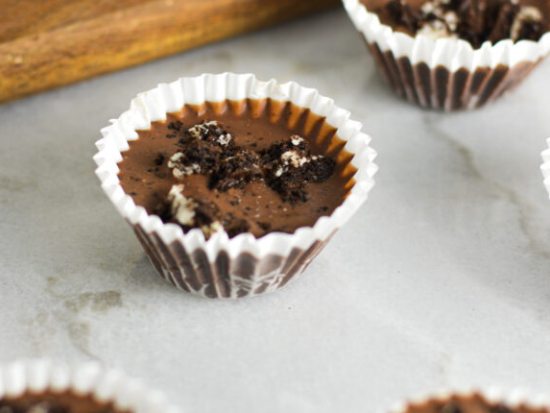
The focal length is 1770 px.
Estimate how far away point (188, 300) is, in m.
0.301
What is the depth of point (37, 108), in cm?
33.5
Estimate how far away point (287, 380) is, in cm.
28.9
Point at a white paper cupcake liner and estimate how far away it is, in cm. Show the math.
Position in the image: (221, 250)
Opposite edges: (97, 166), (348, 218)
Span in pixels = √((348 - 97)² + (218 - 166)²) = 256 px
Real span ≈ 4.3 cm
Depth = focal length × real span / span in pixels = 1770 × 4.3 / 256 = 29.7 cm
